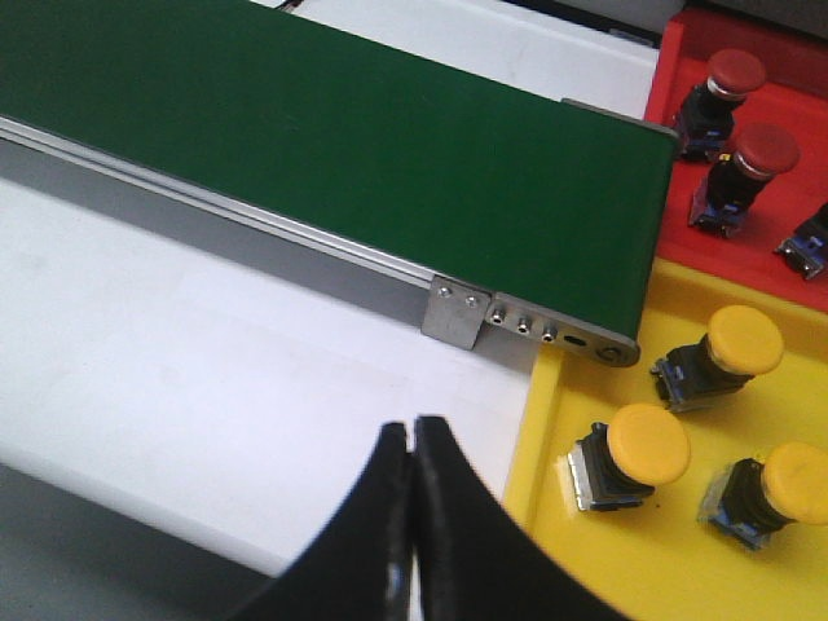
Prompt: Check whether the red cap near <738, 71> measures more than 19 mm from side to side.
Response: Yes.

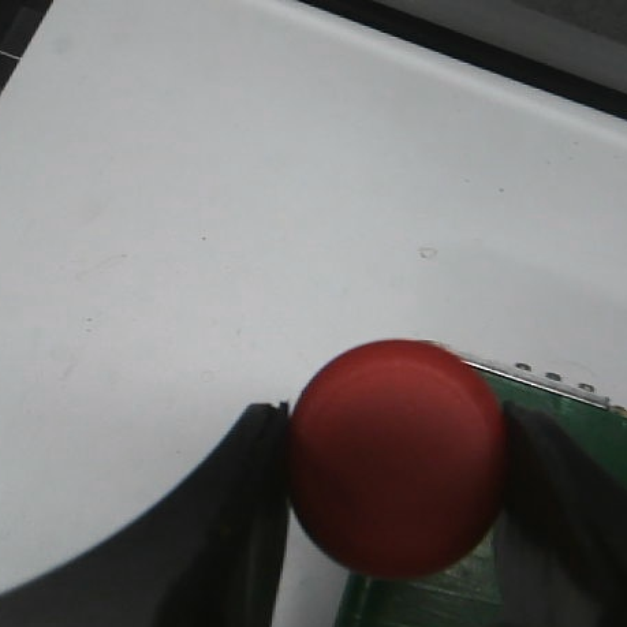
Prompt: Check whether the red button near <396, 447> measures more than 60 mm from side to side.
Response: No.

